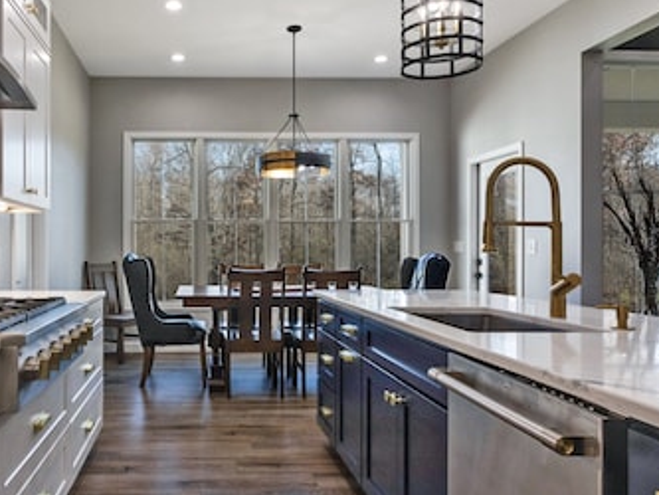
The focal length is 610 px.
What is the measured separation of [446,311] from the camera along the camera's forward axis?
2.56 metres

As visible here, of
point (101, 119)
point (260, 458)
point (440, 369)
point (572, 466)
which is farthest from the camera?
point (101, 119)

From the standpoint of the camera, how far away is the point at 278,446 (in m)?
3.49

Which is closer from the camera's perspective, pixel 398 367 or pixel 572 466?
pixel 572 466

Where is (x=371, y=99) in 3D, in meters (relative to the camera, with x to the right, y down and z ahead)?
(0.42, -1.66, 7.16)

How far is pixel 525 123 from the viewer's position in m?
5.82

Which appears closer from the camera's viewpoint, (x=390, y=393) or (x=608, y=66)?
(x=390, y=393)

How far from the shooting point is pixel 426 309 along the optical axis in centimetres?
258

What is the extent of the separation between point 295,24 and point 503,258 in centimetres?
302

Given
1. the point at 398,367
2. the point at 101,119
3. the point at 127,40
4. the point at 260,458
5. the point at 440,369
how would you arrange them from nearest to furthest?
the point at 440,369 → the point at 398,367 → the point at 260,458 → the point at 127,40 → the point at 101,119

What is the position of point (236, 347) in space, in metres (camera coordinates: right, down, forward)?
(-0.73, 0.77, 4.67)

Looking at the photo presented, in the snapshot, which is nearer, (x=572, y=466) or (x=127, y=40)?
(x=572, y=466)

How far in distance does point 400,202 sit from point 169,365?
3249mm

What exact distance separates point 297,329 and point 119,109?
3.32m

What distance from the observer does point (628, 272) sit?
5.53m

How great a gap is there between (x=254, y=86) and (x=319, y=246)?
195cm

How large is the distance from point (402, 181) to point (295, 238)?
140 centimetres

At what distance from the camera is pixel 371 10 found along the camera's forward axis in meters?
5.13

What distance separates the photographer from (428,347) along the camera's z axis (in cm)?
195

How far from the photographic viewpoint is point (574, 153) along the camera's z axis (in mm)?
5083

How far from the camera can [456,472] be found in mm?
1720

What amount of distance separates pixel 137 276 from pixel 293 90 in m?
3.12

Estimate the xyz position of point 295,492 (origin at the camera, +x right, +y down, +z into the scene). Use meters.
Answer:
(-0.17, 1.14, 2.86)
